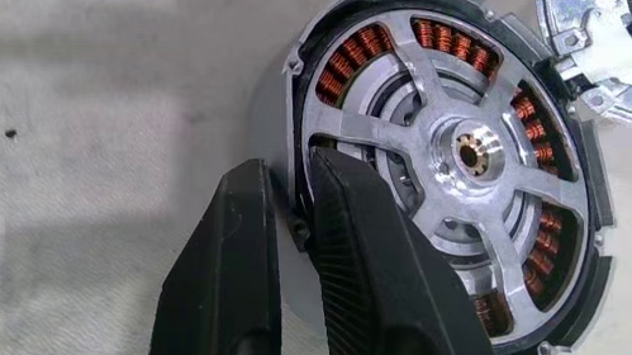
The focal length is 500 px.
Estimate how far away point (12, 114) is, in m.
0.115
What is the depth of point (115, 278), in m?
0.113
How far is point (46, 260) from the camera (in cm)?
10.9
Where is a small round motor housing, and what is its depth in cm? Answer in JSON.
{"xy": [407, 77], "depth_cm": 12.0}
